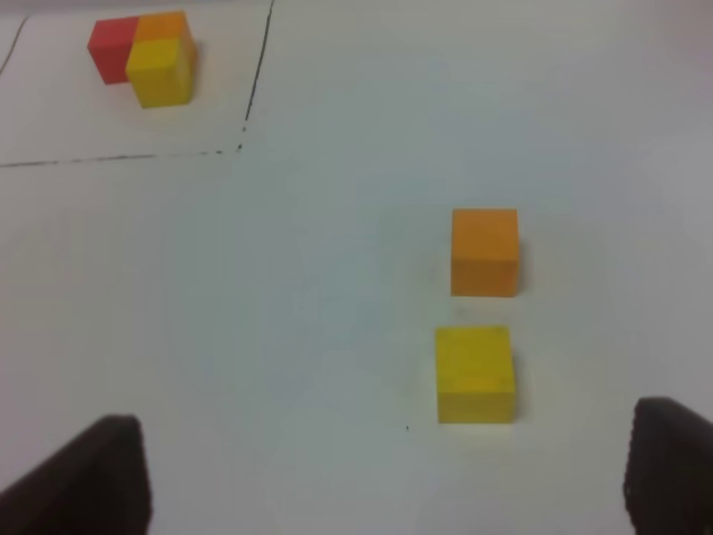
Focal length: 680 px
The left/right gap between the gripper fingers and the yellow cube near column 476, row 373 measures 6.6 centimeters to the right.
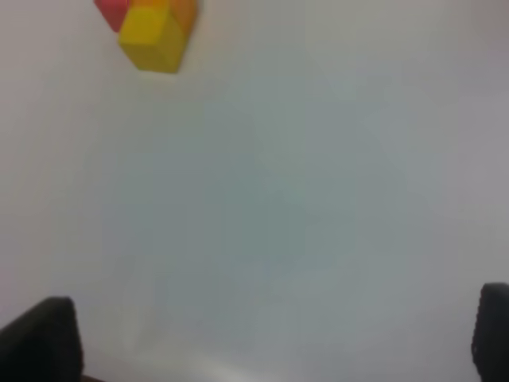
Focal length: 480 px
The left/right gap between the gripper fingers and the yellow cube near column 152, row 36 measures 8.0 centimeters to the left.
